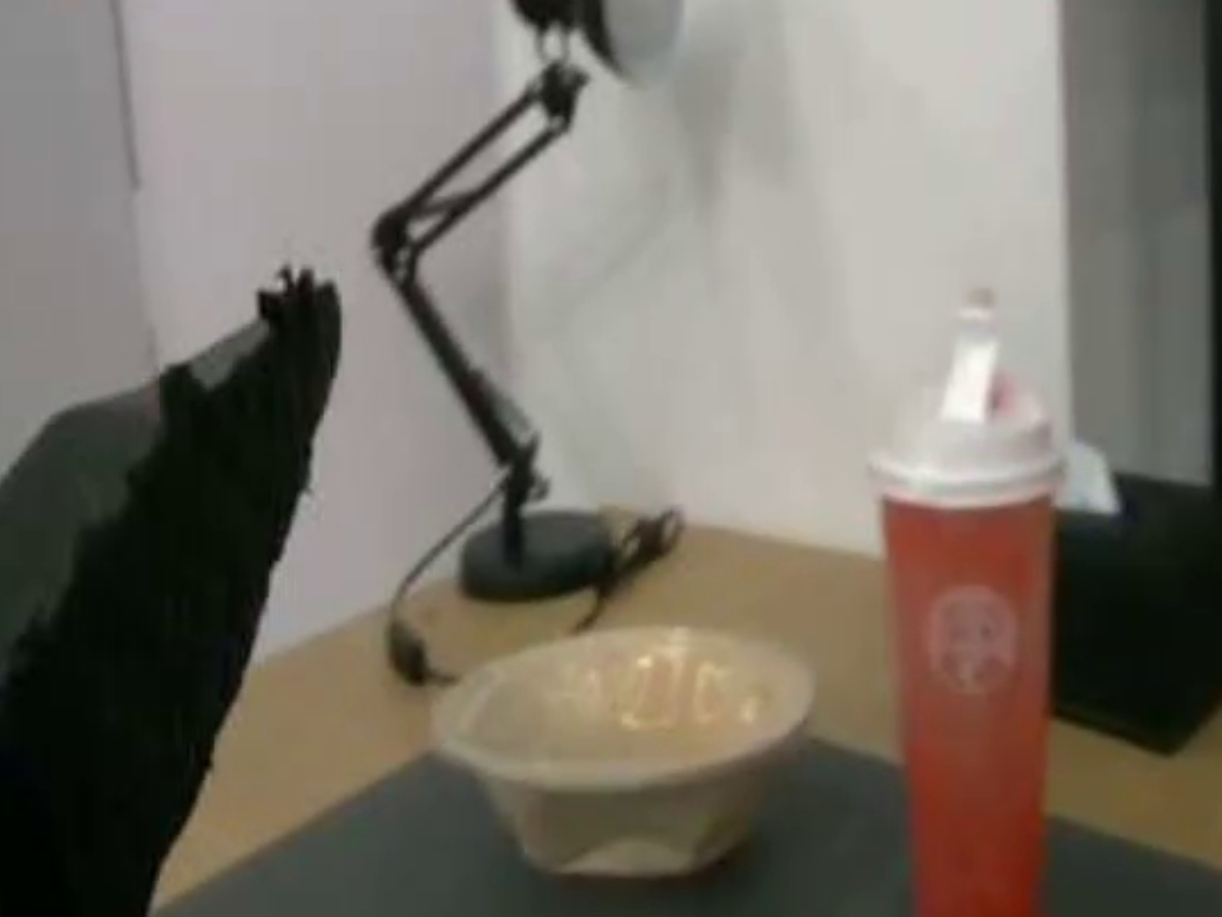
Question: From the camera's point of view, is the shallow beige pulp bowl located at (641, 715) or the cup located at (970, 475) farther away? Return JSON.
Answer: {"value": "shallow beige pulp bowl"}

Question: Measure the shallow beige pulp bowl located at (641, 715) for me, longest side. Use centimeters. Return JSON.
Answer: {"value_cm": 17.9}

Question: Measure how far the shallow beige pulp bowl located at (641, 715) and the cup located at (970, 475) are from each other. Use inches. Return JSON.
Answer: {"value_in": 10.7}

